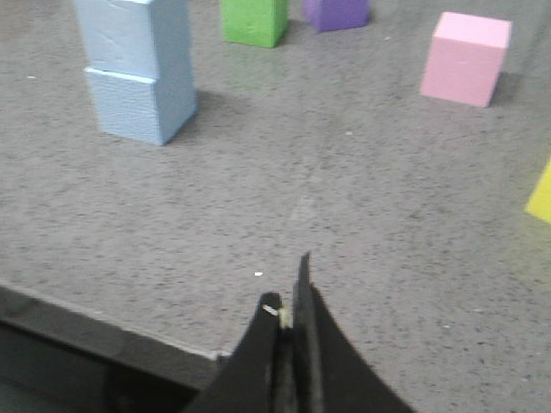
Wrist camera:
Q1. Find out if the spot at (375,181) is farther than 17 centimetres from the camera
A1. yes

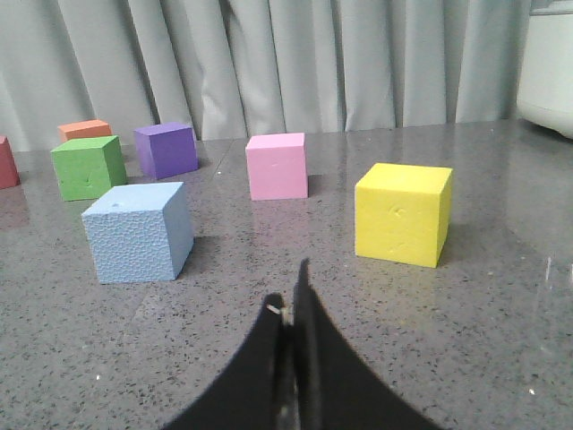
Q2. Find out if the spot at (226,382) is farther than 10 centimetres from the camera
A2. no

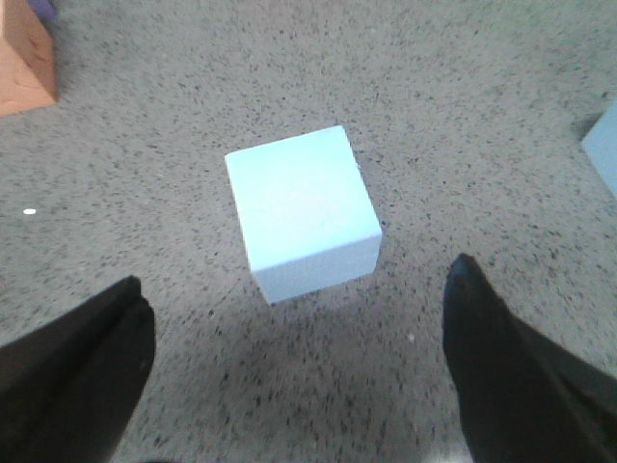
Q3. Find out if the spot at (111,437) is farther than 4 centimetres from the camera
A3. yes

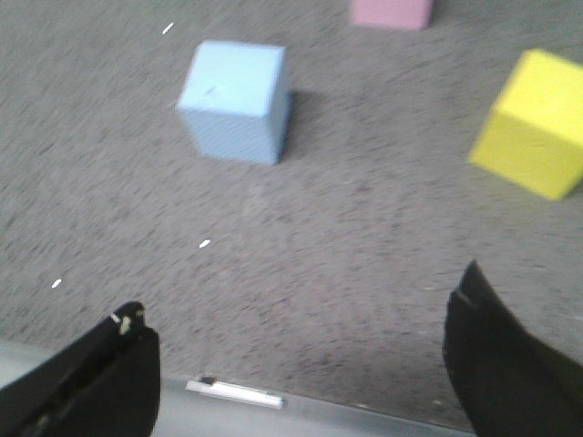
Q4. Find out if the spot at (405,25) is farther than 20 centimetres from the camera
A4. yes

